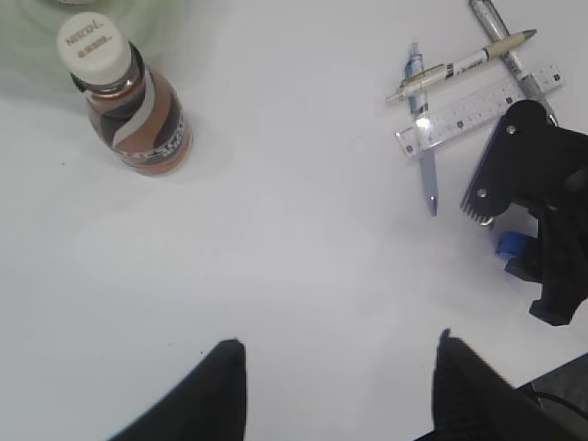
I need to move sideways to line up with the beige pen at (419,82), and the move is 7 centimeters to the right.
